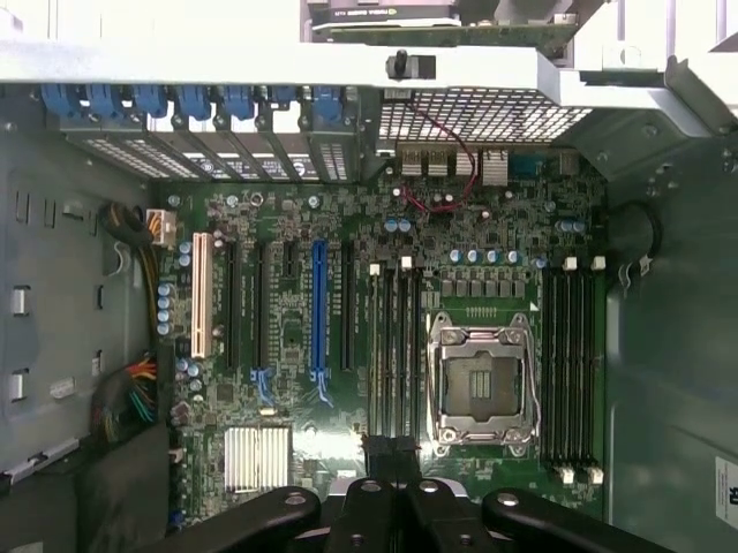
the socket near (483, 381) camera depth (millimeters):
328
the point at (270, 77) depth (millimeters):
178
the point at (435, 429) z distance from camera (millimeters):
327
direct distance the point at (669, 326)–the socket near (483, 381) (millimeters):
122
